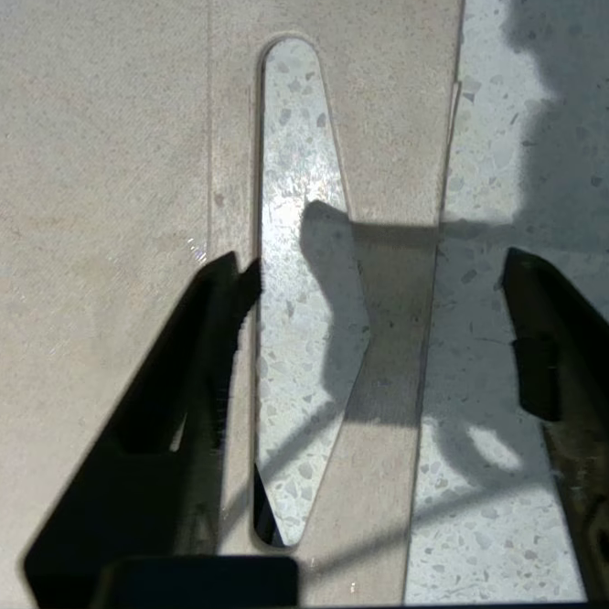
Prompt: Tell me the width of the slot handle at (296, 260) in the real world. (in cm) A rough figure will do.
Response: 3 centimetres

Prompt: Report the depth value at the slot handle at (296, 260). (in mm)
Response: 163 millimetres

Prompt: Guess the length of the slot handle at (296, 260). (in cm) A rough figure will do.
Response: 13 centimetres

